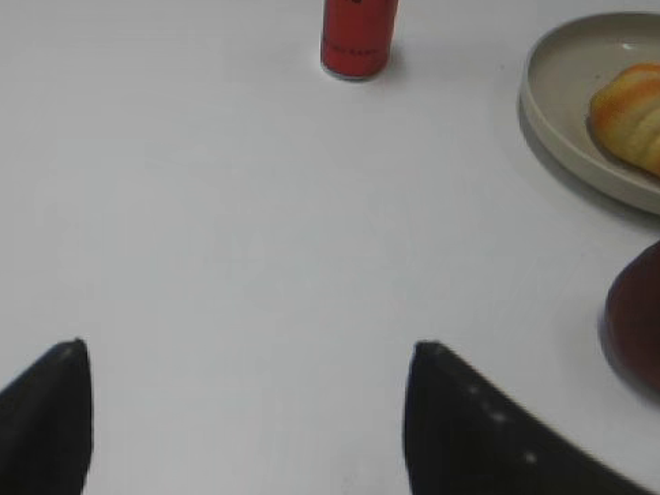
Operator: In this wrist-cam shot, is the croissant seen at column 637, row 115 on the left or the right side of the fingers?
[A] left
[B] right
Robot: [B]
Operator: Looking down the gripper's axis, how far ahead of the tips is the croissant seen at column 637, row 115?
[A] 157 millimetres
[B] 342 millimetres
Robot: [B]
